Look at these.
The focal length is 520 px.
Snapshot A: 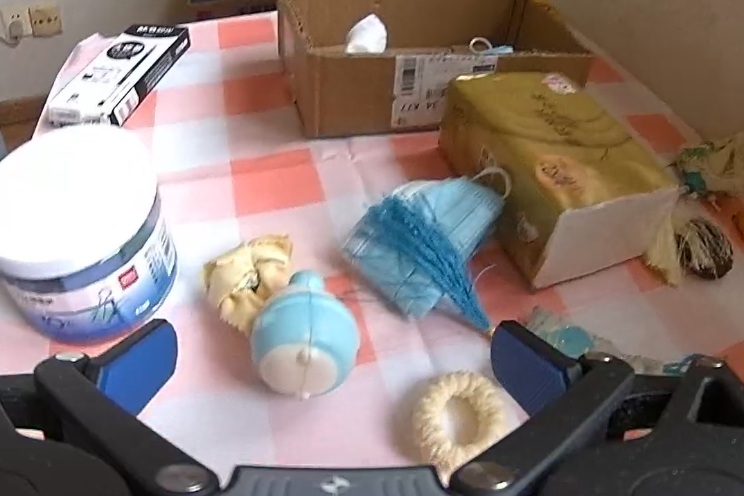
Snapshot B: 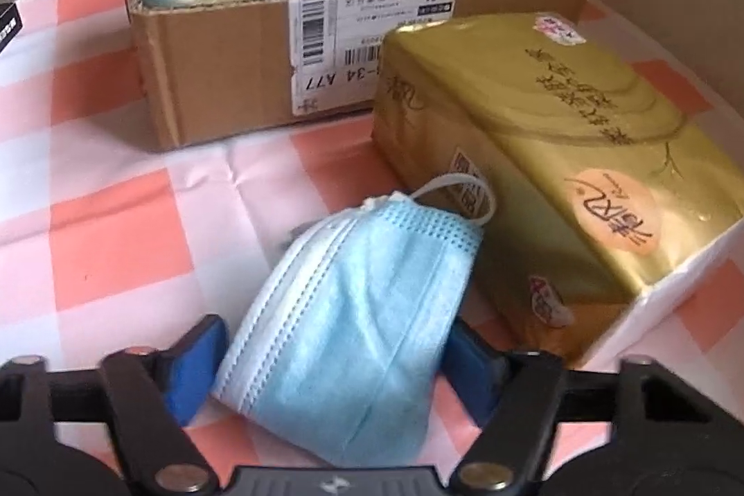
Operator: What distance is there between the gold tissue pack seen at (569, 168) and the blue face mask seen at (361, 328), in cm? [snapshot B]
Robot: 7.4 centimetres.
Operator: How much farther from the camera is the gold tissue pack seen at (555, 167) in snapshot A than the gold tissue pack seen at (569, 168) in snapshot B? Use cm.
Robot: 11.5 centimetres.
